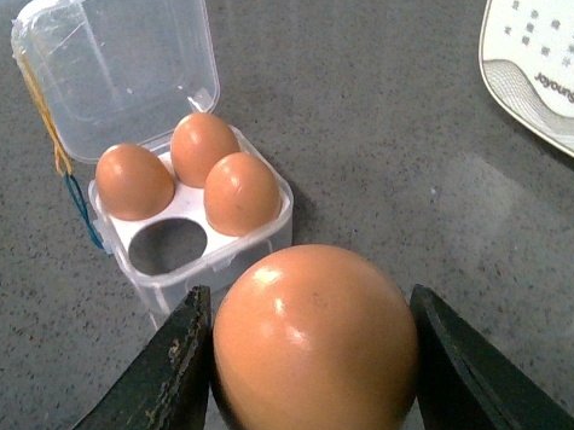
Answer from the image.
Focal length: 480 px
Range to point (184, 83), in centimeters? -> The camera's distance to point (184, 83) comes out to 30.6 cm.
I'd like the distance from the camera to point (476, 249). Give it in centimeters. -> Point (476, 249) has a depth from the camera of 28.1 cm.
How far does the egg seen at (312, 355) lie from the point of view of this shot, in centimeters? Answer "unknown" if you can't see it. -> From the lens, the egg seen at (312, 355) is about 8.2 cm away.
